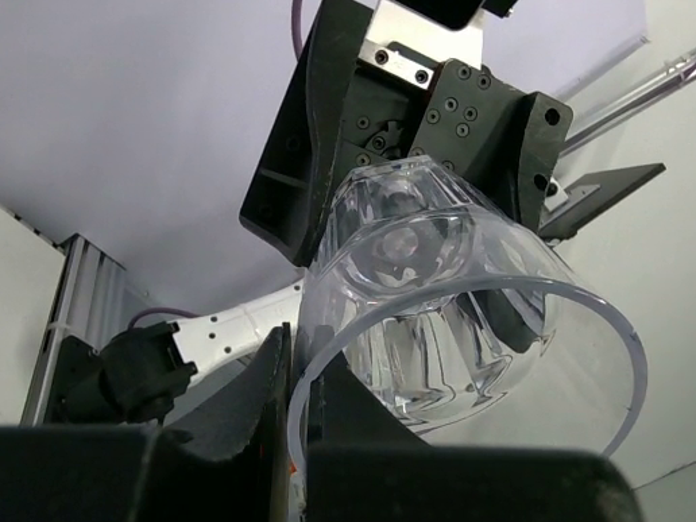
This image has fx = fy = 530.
Tell me the distance from the camera to the spot at pixel <377, 428>. 3.1 inches
Let me know the depth of the spot at pixel <557, 386>. 5.6 inches
Identify whichever of the spot at pixel <569, 19> and the spot at pixel <243, 332> lies farther from the camera. the spot at pixel <569, 19>
Are the camera and the spot at pixel <26, 362> less than 33 inches apart? Answer yes or no. yes
